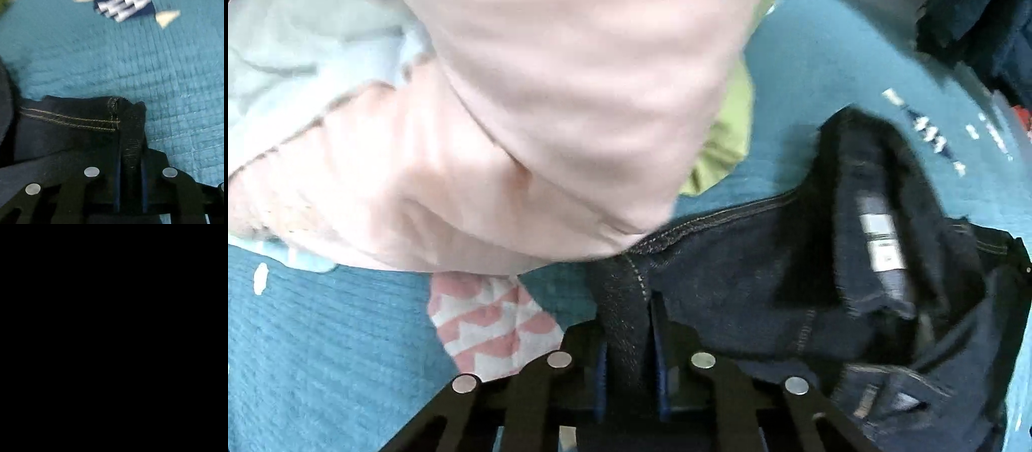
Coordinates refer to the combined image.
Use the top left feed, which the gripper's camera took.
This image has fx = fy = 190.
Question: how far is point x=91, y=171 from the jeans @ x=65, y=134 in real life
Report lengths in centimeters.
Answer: 10.3 cm

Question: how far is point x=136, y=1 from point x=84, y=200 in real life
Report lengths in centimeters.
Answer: 25.7 cm

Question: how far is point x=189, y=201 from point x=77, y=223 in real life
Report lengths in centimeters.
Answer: 4.1 cm

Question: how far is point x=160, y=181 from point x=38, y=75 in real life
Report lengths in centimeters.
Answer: 21.4 cm

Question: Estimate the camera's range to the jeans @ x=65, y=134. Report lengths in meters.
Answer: 0.181 m

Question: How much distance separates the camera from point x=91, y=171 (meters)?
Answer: 0.084 m

